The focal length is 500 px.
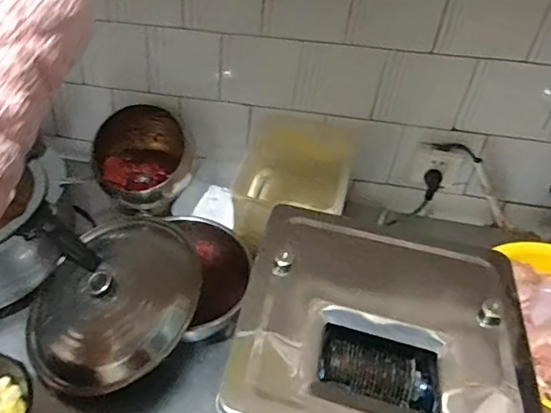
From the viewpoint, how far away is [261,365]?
487 mm

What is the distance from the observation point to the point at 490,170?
108.9 cm

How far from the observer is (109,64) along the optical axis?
982 millimetres

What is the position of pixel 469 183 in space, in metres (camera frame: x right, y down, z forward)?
(0.392, -0.055, 1.116)

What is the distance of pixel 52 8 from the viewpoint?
26.3 centimetres

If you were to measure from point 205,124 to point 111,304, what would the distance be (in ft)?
1.46

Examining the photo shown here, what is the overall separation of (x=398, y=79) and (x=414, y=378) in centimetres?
57.4

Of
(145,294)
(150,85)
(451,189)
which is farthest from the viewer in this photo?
(451,189)

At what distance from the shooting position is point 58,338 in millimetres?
791

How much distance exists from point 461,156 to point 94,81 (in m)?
0.78

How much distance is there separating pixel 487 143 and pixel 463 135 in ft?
0.17

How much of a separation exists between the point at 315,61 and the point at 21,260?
2.105 ft

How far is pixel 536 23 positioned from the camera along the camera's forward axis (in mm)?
889

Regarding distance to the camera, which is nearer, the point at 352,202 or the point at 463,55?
the point at 463,55

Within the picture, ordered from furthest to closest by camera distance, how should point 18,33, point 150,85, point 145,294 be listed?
point 150,85
point 145,294
point 18,33

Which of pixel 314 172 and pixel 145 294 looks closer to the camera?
pixel 145 294

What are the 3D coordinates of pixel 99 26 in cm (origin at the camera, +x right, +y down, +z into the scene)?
(-34.6, -35.6, 90.9)

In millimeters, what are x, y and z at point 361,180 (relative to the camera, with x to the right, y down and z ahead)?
(177, -62, 1119)

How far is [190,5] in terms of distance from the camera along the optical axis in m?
0.91

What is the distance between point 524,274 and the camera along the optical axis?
94.1 centimetres

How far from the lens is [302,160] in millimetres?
1074

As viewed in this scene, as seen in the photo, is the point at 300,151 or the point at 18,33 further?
the point at 300,151

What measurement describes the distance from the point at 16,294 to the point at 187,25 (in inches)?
23.10
